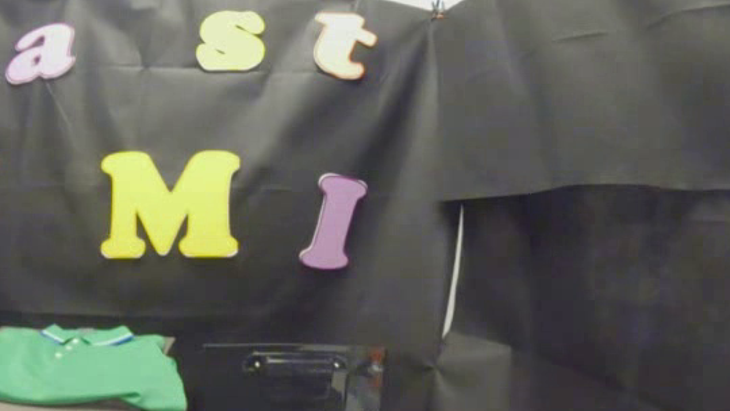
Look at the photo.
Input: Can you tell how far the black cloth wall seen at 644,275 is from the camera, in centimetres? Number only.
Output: 70.8
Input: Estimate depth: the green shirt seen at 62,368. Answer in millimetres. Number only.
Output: 486
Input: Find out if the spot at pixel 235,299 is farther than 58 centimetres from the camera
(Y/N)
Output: Y
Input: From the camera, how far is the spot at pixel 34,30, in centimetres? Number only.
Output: 96.1
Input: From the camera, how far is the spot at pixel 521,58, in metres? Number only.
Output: 1.001
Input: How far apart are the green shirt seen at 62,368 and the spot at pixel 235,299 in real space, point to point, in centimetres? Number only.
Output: 61.6
